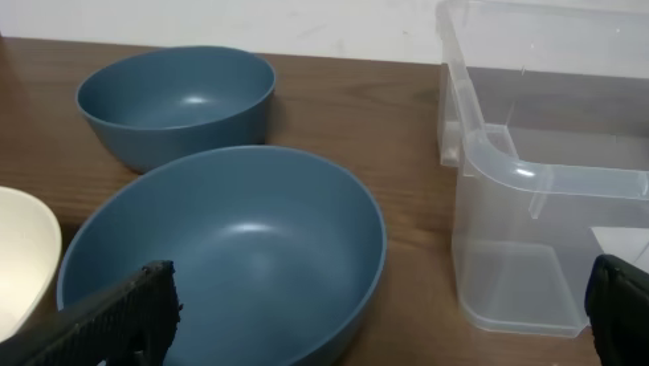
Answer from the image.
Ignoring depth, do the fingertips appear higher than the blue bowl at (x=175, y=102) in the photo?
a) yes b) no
b
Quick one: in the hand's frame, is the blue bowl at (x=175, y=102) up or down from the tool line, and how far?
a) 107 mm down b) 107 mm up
a
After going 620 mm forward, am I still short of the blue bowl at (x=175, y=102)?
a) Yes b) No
b
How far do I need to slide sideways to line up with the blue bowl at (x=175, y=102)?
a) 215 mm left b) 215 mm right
a
